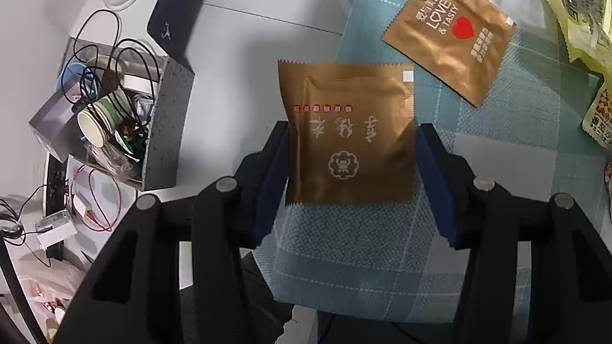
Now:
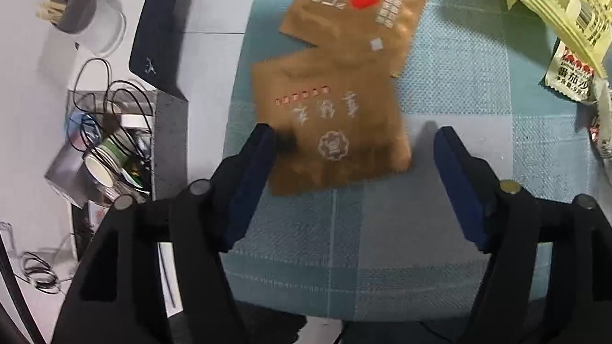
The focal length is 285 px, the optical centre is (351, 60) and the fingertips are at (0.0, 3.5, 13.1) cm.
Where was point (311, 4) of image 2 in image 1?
[415, 22]
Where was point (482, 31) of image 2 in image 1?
[546, 76]
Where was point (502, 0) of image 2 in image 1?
[564, 52]
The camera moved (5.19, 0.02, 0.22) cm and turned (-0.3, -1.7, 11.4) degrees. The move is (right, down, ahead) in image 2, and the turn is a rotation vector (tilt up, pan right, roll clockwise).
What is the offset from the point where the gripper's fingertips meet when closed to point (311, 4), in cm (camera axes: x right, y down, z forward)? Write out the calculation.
Match in image 1: (415, 22)
Lens distortion: small
Corrected for the turn = (415, 22) rotated by (0.3, 1.7, -11.4) degrees = (415, 7)
Disparity in x = 415 - 311 = 104 px
Pixels from centre = 415 - 351 = 64 px
Depth = (focal length * move right - pixels from centre * move ahead) / disparity = (285 * 5.19 - 64 * 0.22) / 104 = (1479.15 - 14.08) / 104 = 1465.07 / 104 = 14.1 cm
Right of the camera = (x - centre x) * depth / focal length = (311 - 351) * 14.1 / 285 = -2.0 cm
Down from the camera = (y - centre y) * depth / focal length = (4 - 60) * 14.1 / 285 = -2.8 cm
From the fingertips = (right, down, depth) - fingertips = (-2.0, -2.8, 14.1) - (0.0, 3.5, 13.1) = (-2.0, -6.3, 1.0) cm
Would closing now pinch that exact spot? no
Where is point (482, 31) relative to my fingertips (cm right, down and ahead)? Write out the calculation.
Match in image 1: (546, 76)
Lens distortion: too large to triangulate
Estimated depth: about 13.6 cm
Right of the camera: about 6.8 cm
Down from the camera: about -1.5 cm
From the fingertips = (right, down, depth) - fingertips = (6.8, -1.5, 13.6) - (0.0, 3.5, 13.1) = (6.8, -5.0, 0.5) cm
Would closing now pinch that exact spot? no
